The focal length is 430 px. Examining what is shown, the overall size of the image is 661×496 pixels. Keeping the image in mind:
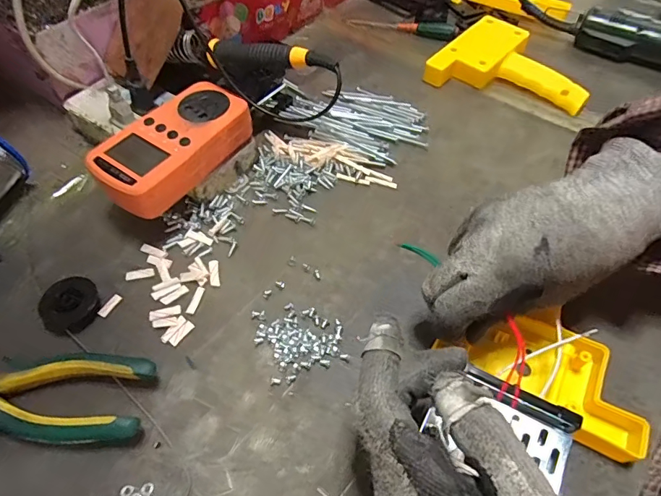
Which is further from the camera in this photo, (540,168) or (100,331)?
(540,168)

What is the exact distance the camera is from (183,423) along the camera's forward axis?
0.901 feet

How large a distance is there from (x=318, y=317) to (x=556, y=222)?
0.167m

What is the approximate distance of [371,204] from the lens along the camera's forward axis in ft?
1.260

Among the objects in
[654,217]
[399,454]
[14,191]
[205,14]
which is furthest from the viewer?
[205,14]

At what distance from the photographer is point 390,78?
492mm

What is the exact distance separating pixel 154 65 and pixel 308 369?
31.4 centimetres

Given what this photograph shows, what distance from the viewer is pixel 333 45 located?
0.524m

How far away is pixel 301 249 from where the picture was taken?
1.159 feet

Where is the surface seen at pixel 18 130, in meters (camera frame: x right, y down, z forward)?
(-0.321, -0.121, 0.443)

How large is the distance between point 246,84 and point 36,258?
27.5 centimetres

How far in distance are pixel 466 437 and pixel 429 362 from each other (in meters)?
0.046

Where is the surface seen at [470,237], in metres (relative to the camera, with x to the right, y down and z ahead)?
(0.080, -0.006, 0.247)

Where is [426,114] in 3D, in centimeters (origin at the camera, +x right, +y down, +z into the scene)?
(9.8, -13.7, 44.2)

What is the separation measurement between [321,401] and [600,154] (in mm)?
230

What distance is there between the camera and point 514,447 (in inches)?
6.79

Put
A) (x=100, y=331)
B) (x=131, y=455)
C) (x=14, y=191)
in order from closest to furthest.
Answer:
(x=131, y=455) < (x=100, y=331) < (x=14, y=191)

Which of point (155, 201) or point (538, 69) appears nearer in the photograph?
point (155, 201)

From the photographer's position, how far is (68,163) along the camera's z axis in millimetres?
414

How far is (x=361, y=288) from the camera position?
336mm

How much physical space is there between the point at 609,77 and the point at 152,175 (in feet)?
1.668

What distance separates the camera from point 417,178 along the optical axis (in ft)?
1.319

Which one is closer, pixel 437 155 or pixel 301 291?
pixel 301 291
